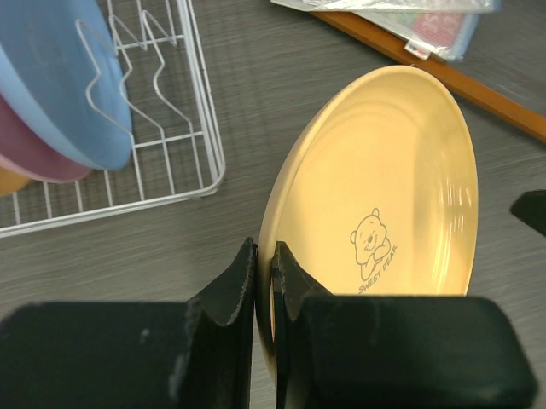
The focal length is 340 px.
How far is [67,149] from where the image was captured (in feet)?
0.712

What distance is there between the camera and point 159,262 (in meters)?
0.340

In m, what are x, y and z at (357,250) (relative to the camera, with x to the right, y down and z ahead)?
(0.048, 0.025, 0.190)

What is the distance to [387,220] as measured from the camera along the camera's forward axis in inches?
8.04

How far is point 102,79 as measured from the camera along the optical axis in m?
0.314

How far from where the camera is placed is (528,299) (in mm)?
359

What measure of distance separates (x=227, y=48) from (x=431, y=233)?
0.963 feet

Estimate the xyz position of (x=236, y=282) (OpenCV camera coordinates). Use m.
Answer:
(-0.010, 0.021, 0.094)

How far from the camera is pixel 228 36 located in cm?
37.9

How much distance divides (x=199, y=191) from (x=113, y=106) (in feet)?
0.391

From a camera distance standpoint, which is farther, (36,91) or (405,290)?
(405,290)

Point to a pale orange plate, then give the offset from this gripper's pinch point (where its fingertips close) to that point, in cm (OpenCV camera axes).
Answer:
(384, 187), offset (6.9, -2.9, 4.8)

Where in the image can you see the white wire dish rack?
[205,128]

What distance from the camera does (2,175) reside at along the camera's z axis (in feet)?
0.884

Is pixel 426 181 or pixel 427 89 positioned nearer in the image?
pixel 427 89

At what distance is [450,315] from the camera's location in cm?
3.4

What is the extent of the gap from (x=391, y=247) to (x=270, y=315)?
116 millimetres

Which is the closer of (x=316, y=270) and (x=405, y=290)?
(x=316, y=270)

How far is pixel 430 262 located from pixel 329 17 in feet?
0.930
